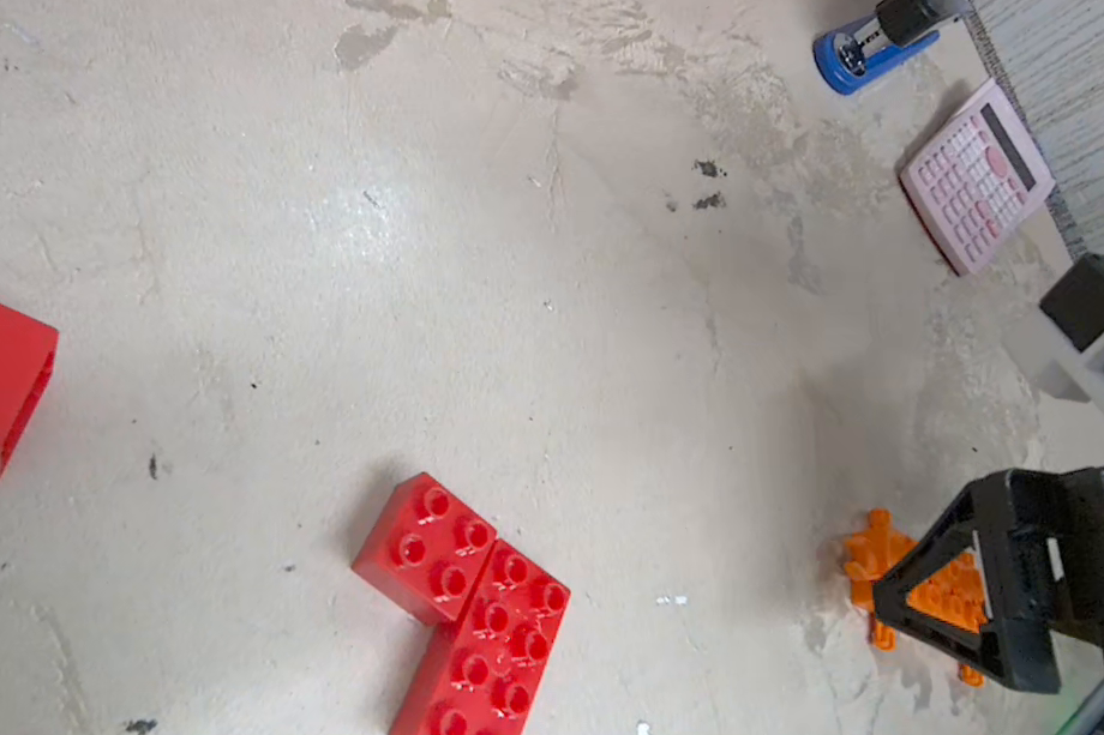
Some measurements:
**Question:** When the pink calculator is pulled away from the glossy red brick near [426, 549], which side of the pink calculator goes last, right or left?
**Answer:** left

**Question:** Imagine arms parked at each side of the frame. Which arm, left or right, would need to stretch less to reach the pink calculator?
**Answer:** right

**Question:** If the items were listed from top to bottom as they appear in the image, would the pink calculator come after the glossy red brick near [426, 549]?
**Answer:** no

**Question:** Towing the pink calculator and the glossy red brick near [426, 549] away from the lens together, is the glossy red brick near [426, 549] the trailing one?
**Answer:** yes

